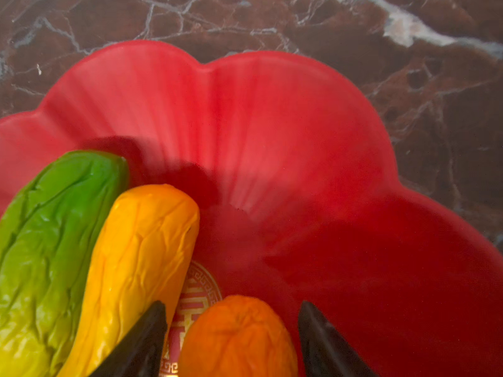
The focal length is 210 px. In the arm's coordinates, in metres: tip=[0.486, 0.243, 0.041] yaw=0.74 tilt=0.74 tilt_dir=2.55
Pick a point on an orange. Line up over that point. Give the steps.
Orange: at (236, 336)
Going straight down, the gripper lands at: (227, 311)
Error right in the image ≈ 0.007 m
Error up in the image ≈ -0.005 m
Image right, in the arm's axes = (cos(yaw), sin(yaw)) = (cos(0.74), sin(0.74)) = (0.738, 0.674)
Image up, in the arm's axes = (-sin(yaw), cos(yaw)) = (-0.674, 0.738)
Move = error right · image right + error up · image up = 0.007 · (0.738, 0.674) + (-0.005) · (-0.674, 0.738) = (0.009, 0.001) m
New position = tip + move = (0.486, 0.243) + (0.009, 0.001) = (0.495, 0.244) m
Length of the move = √(0.009² + 0.001²) = 0.009 m
Lined up before the move (within 0.02 m)? 0.009 < 0.02, so yes
